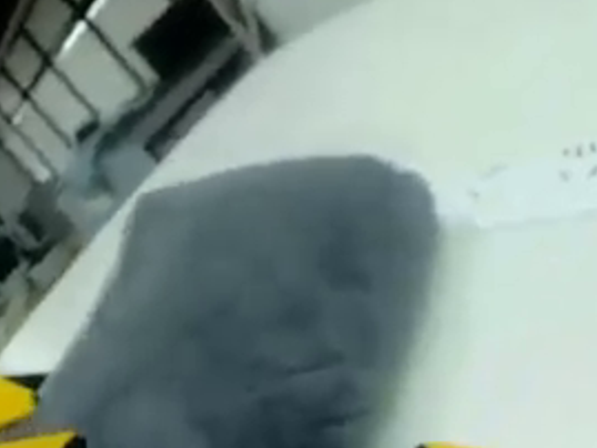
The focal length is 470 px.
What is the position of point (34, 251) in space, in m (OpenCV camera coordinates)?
(-2.599, 0.274, 4.135)

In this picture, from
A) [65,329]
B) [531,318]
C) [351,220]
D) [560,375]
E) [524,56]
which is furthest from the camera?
[65,329]

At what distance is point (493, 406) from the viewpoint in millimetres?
124

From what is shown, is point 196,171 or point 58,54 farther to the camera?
point 58,54

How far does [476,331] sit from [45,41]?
16.536 feet

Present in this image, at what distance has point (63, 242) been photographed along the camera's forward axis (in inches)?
162.44

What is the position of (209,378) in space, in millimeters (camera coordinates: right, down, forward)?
(-26, 47, 137)

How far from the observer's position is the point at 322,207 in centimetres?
17.5

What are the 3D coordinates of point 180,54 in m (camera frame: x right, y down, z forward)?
(-0.881, -1.319, 3.390)

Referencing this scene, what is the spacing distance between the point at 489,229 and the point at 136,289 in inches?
6.09

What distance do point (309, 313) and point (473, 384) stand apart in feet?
0.188

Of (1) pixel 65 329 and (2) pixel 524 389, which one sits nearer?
(2) pixel 524 389

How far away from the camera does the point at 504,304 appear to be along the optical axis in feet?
0.492

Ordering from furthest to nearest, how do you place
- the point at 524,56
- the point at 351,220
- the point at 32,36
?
1. the point at 32,36
2. the point at 524,56
3. the point at 351,220

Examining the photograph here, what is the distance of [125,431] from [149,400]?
13 mm

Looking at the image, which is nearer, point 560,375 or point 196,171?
point 560,375

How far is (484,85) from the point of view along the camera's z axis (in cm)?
27.3

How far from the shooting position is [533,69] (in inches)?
9.80

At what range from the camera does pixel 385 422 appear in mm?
144

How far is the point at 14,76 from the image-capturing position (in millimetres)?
4458

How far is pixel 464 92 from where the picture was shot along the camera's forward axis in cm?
28.4

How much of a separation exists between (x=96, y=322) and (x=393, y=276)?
0.146 m

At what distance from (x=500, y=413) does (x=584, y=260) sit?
60mm
